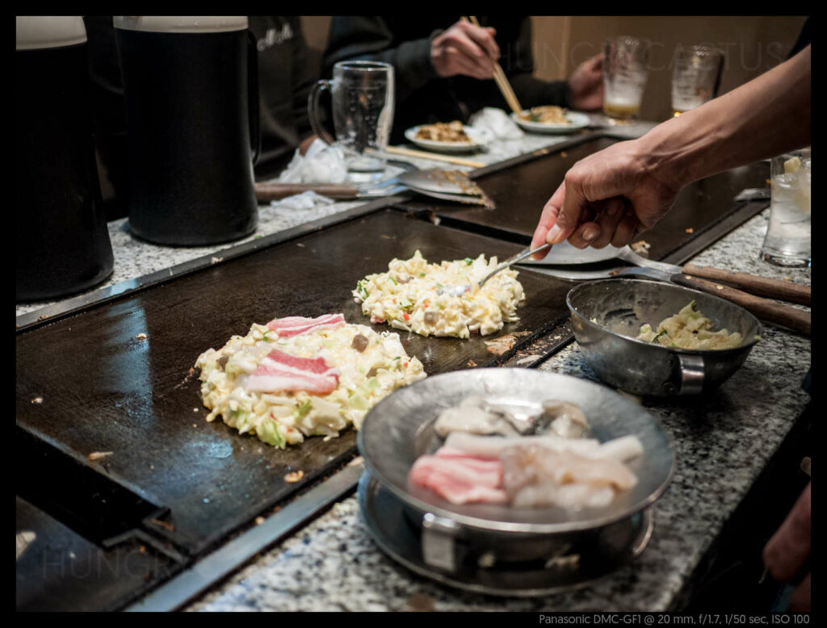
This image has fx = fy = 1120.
From where this photo was taken, how far away is the stainless steel bowl at (507, 525)?
(A) 14 in (B) 24 in
B
the stainless steel bowl at (507, 525), width
(A) 2 in (B) 1 in (C) 4 in (D) 7 in
D
Ignoring perspective, which is bigger, the bowl of raw seafood at (519, 470) or the glass beer mug at (358, 114)?
(A) the glass beer mug (B) the bowl of raw seafood
B
Quick check: width of the glass beer mug at (358, 114)?
(A) 2 in (B) 4 in (C) 7 in (D) 1 in
B
From the camera's point of view, is the glass beer mug at (358, 114) or the black thermos at (55, 165) farther away?
(A) the glass beer mug (B) the black thermos
A
